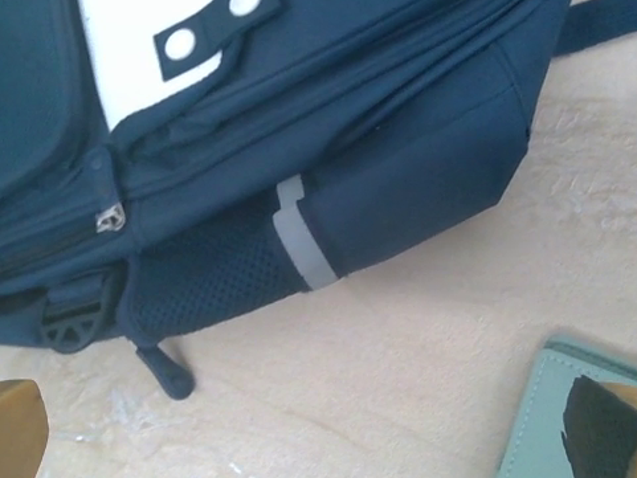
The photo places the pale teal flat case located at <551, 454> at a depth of 19 centimetres.
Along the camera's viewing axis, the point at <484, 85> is 19 centimetres out.
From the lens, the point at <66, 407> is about 25 centimetres away.
